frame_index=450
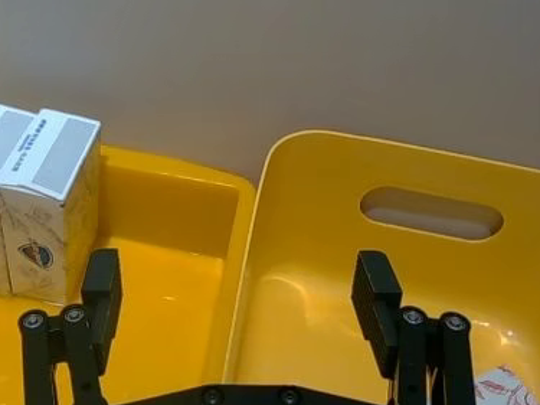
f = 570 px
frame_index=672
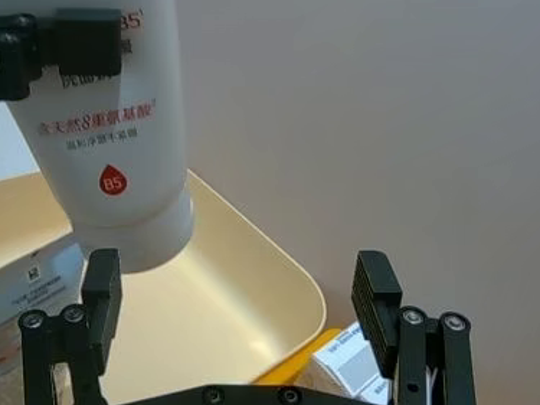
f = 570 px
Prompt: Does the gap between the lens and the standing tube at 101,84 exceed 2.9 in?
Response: yes

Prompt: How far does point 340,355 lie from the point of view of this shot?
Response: Roughly 14.6 in.

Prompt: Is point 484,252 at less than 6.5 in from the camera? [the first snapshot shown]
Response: no

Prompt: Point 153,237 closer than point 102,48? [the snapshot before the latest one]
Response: no

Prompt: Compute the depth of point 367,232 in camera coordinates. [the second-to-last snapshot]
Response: It's roughly 13.8 in from the lens.

